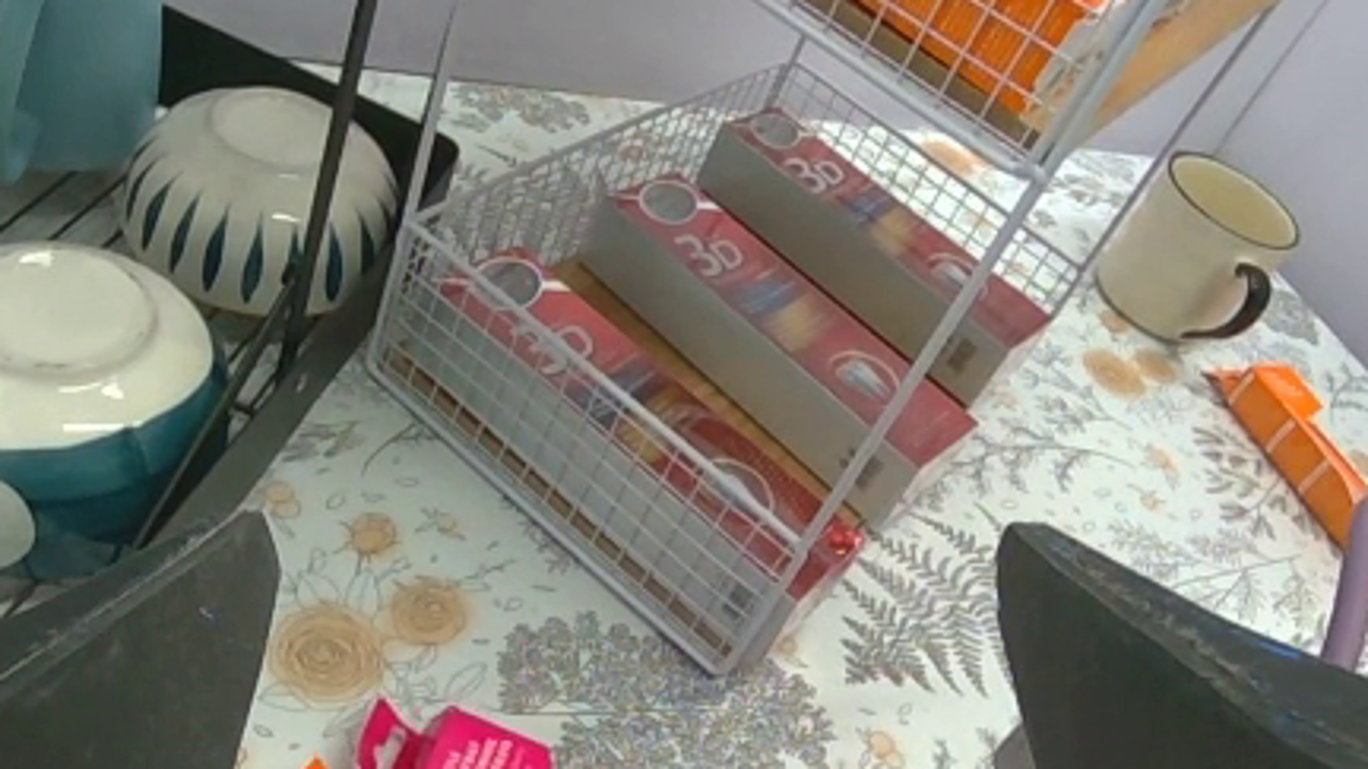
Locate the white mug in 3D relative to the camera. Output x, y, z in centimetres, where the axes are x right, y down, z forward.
(32.8, -9.1, 71.9)

